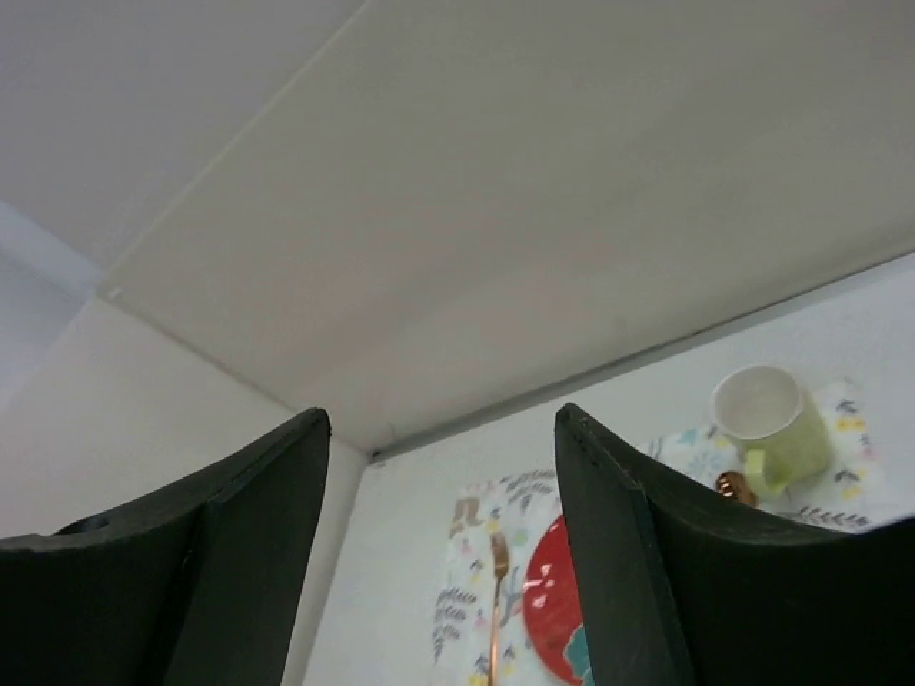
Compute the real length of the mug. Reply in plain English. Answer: Judging from the image, the mug is about 11 cm long.
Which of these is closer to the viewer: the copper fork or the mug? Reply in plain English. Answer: In this photo, of the copper fork and the mug, the one closer to the camera is the mug.
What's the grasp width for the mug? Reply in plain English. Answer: To fit around the mug, the fingers should spread 7 cm.
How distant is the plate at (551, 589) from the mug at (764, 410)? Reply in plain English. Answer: The distance of the mug at (764, 410) from the plate at (551, 589) is about 31 cm.
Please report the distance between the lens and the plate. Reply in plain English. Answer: The distance from the camera to the plate is 66 cm.
